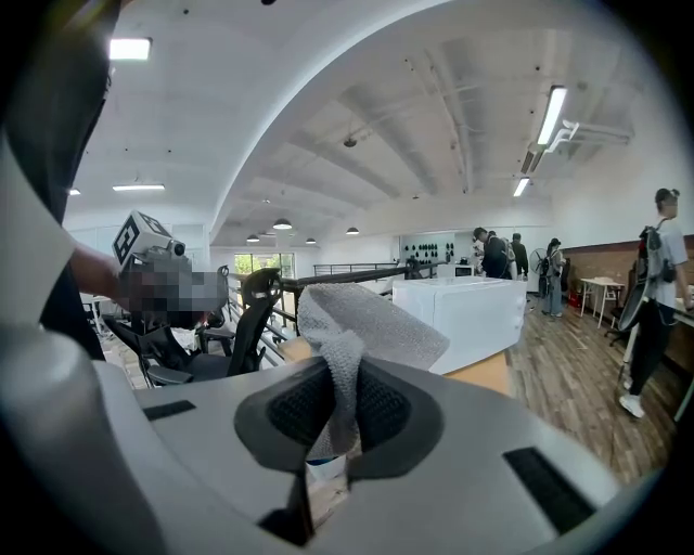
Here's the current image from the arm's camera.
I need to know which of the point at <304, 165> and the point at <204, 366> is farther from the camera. the point at <304, 165>
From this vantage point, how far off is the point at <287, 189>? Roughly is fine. around 474 centimeters
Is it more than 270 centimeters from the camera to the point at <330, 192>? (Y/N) Y
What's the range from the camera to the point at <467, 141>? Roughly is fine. around 221 centimeters
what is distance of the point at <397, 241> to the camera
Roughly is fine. around 630 centimeters
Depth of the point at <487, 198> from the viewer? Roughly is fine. around 419 centimeters
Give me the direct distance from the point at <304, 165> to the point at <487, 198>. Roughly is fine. around 586 centimeters
